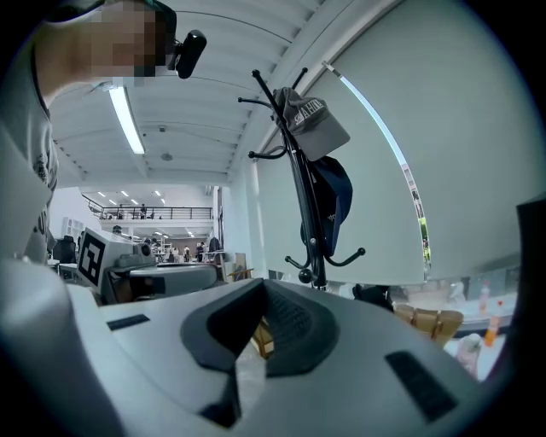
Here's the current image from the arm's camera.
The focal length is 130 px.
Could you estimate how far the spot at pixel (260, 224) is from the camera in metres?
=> 1.96 metres
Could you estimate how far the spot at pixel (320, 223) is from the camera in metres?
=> 0.29 metres
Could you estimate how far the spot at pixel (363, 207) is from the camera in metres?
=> 0.68 metres
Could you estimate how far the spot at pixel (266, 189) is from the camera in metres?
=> 1.84 metres
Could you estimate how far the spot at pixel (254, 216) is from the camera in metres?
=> 1.96 metres
